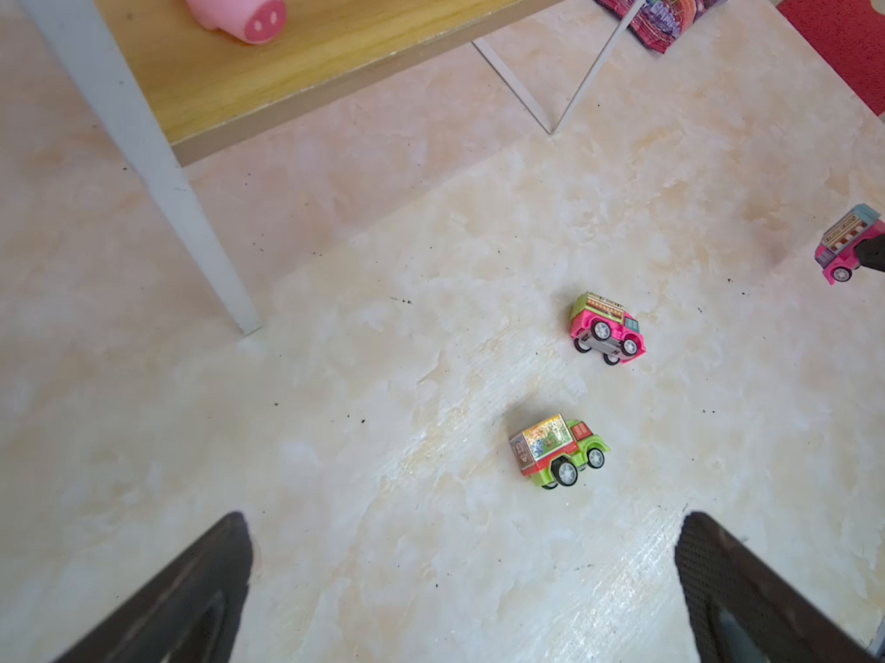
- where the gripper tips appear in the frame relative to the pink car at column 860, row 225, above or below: below
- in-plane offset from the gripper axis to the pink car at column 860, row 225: 0.288 m right; 0.022 m down
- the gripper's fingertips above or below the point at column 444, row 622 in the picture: above
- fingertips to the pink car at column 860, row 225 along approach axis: 0.236 m
